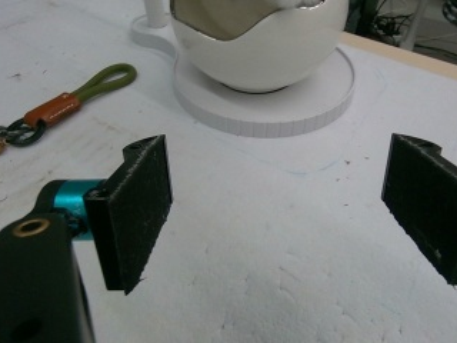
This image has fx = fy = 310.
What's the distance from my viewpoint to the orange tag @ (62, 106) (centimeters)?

24.4 cm

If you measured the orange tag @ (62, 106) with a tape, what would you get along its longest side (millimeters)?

40 mm

